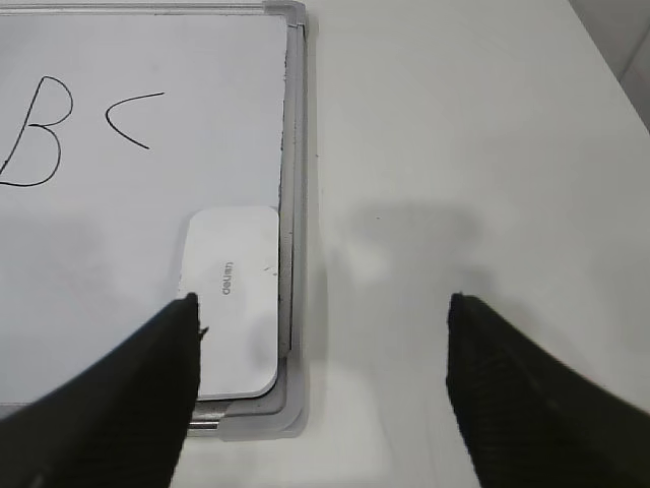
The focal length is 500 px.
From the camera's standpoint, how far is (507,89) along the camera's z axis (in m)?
0.507

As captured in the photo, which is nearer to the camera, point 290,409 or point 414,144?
point 290,409

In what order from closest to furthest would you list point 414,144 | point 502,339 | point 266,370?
point 502,339
point 266,370
point 414,144

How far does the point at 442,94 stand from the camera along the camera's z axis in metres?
0.500

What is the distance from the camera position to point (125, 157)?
42.7cm

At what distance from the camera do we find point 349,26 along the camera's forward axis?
0.565 m

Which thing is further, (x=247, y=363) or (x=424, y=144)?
(x=424, y=144)

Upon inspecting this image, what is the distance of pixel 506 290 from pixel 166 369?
31.8 centimetres

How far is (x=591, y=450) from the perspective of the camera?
6.7cm

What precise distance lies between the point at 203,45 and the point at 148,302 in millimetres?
302

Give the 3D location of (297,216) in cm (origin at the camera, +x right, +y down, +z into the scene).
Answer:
(-2.4, -0.7, 39.1)

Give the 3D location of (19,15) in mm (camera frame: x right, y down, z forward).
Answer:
(-338, -230, 551)

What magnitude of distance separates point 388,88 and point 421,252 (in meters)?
0.196

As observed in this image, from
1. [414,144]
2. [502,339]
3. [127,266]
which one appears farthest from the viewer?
[414,144]

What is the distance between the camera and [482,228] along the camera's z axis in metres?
0.402

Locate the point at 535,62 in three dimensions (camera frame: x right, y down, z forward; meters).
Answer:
(0.223, -0.174, 0.536)

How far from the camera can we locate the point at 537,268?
15.00 inches

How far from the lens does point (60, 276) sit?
1.172 ft

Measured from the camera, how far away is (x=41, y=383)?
1.022 feet

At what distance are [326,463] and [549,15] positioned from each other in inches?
21.81

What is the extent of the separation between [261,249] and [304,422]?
11.3cm

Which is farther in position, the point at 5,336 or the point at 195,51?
the point at 195,51

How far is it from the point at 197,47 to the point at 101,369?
497mm
